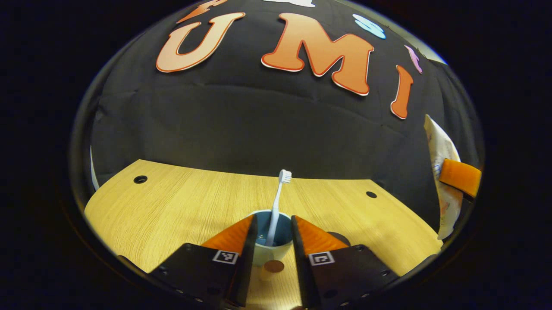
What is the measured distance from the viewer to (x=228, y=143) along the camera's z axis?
0.40 m

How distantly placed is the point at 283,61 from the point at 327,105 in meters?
0.20

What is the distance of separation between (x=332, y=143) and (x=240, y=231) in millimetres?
442

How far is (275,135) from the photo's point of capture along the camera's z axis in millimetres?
411

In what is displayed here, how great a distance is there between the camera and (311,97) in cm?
36.5

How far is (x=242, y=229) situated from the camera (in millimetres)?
113

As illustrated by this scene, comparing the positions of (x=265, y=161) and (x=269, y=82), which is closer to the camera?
(x=269, y=82)

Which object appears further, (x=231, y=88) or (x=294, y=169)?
(x=294, y=169)

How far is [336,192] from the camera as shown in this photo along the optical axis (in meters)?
0.43

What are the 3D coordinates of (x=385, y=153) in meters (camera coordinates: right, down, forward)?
(0.532, -0.025, 0.506)

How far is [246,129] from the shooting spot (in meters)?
0.39

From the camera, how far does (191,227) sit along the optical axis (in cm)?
20.6

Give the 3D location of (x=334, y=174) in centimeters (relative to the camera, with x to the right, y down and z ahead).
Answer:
(24.9, 7.9, 53.2)

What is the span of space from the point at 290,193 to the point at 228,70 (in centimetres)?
44.1

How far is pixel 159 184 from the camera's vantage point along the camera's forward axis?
0.29 meters

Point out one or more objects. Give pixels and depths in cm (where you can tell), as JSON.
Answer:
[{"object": "white toothbrush", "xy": [277, 207]}, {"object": "light wooden desk", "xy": [172, 202], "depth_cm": 25.1}]

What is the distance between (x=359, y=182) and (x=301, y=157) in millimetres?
332

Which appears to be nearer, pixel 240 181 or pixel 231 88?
pixel 231 88
